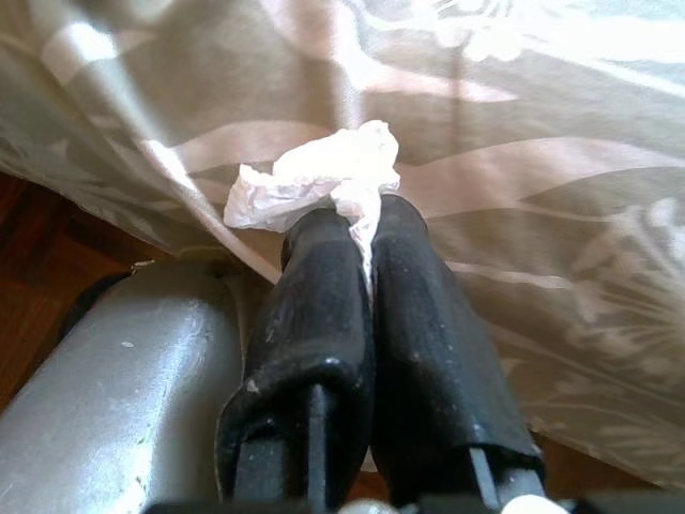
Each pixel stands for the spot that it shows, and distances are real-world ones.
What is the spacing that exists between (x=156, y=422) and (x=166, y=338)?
34 millimetres

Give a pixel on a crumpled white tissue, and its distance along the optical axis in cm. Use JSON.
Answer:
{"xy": [317, 178], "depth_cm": 10.1}

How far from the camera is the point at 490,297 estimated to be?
15.8 centimetres

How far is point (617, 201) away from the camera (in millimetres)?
127

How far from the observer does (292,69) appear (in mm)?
135

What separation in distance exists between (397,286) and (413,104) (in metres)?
0.08

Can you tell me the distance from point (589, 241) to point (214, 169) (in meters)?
0.13

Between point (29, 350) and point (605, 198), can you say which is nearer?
point (605, 198)

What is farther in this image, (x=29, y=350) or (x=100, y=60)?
(x=29, y=350)

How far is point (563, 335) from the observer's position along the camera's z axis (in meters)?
0.16

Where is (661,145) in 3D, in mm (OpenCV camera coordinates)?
(92, -31, 123)

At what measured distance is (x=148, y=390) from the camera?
0.442ft

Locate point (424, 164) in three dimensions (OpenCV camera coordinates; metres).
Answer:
(0.026, -0.027, 0.134)

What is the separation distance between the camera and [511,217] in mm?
135

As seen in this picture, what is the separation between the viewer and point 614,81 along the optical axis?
0.408 feet

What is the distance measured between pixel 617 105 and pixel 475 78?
4.1cm

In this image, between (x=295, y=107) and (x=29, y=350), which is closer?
(x=295, y=107)

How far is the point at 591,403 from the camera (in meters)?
0.20
